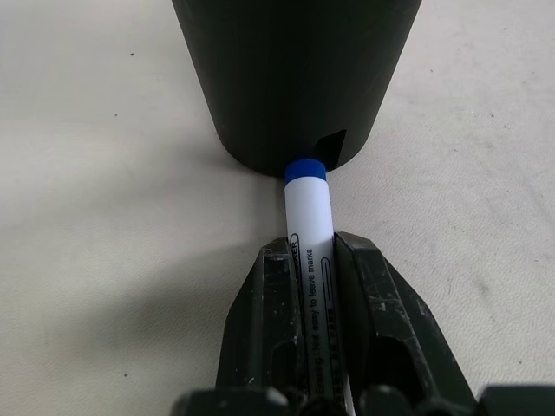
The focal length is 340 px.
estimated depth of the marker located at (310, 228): 3.8 inches
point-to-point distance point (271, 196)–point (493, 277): 3.0 inches
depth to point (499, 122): 5.4 inches
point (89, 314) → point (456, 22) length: 8.1 inches
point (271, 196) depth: 4.8 inches
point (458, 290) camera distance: 4.1 inches
